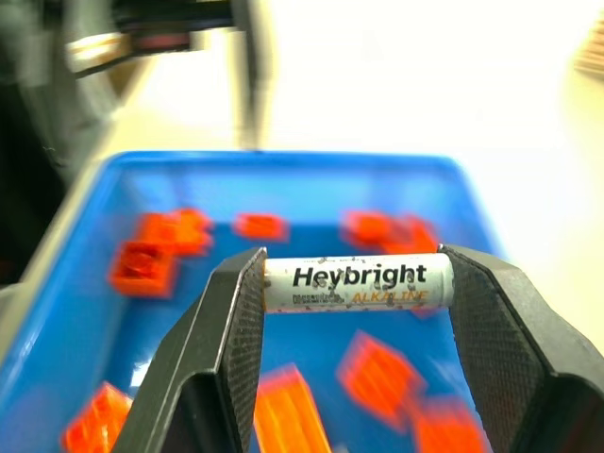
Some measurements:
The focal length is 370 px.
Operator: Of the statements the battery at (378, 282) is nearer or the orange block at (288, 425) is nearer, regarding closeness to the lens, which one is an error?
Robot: The orange block is nearer.
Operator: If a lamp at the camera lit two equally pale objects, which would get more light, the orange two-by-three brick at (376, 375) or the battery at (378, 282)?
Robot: The battery.
